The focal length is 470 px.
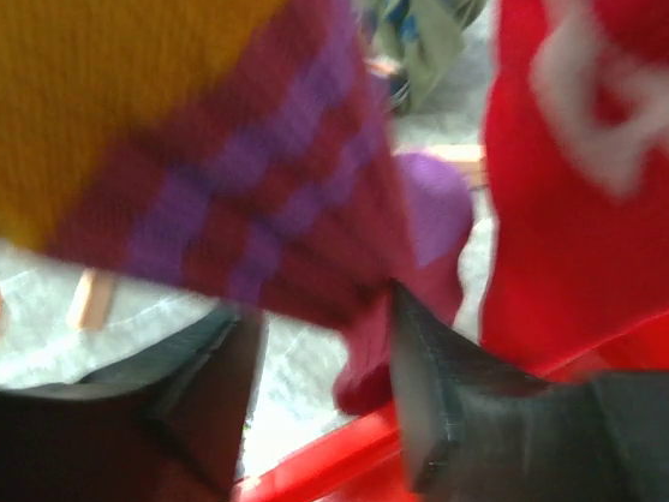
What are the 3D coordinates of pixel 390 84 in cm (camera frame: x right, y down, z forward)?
(4.2, -12.5, 35.1)

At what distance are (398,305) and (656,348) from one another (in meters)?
0.226

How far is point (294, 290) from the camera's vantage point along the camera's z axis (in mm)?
108

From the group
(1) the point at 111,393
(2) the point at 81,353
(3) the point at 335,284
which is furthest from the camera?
(2) the point at 81,353

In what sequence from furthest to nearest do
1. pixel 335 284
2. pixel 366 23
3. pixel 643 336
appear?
pixel 366 23
pixel 643 336
pixel 335 284

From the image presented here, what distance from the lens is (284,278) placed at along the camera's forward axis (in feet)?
0.336

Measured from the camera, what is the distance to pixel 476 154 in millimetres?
329

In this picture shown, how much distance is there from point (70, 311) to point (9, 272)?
109 millimetres

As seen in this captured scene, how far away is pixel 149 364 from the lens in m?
0.083

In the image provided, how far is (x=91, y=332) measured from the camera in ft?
1.248

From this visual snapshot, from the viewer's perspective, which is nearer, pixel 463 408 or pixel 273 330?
pixel 463 408

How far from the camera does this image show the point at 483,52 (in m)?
0.409

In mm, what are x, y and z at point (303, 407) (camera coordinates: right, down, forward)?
(-21, 105, 322)

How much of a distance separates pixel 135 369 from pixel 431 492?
54 millimetres

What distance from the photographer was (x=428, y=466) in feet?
0.264

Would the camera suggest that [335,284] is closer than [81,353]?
Yes

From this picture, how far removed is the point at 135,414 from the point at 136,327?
344 mm

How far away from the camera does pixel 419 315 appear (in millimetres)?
112

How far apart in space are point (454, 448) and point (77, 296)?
1.232 ft

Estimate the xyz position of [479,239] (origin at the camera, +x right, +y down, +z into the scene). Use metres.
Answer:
(0.105, -0.008, 0.341)

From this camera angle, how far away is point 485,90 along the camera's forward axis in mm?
393

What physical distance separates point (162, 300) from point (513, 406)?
1.210 feet

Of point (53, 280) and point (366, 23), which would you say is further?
point (53, 280)
